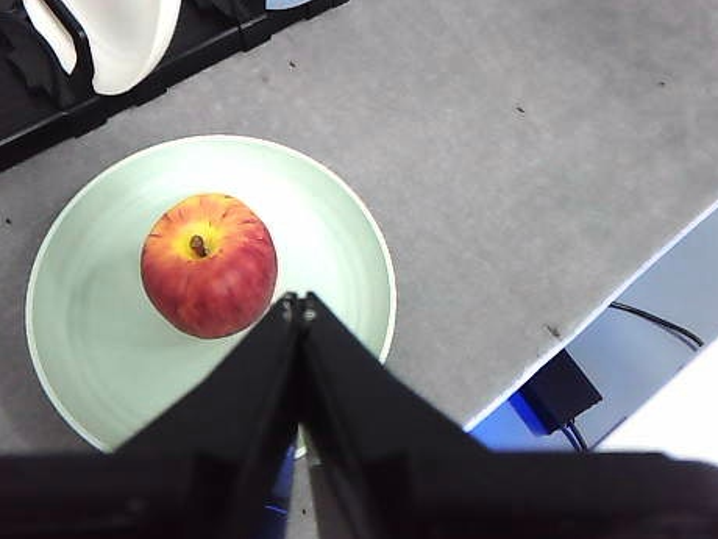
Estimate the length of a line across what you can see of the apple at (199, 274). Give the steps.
Actual span ≈ 6.8 cm
Edges: (158, 308), (263, 224)
Apparent span = √((263 − 158)² + (308 − 224)²) = 134 px
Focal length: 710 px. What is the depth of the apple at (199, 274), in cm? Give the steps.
Depth = focal length × actual span ÷ apparent span = 710 × 6.8 ÷ 134 = 36.0 cm
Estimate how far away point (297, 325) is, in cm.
11.4
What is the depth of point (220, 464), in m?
0.068
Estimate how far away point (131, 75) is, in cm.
42.9
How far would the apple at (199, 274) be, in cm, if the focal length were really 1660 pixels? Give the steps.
Depth = focal length × actual span ÷ apparent span = 1660 × 6.8 ÷ 134 = 84.2 cm
